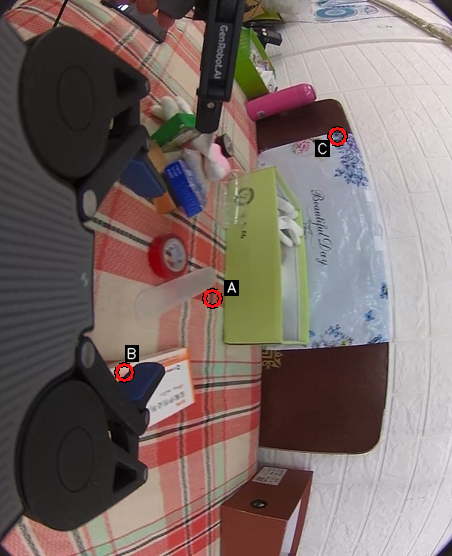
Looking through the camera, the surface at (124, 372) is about 19.7 cm away.
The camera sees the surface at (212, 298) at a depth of 35.7 cm.
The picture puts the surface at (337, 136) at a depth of 52.1 cm.
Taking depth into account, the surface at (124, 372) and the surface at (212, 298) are 18.1 cm apart.
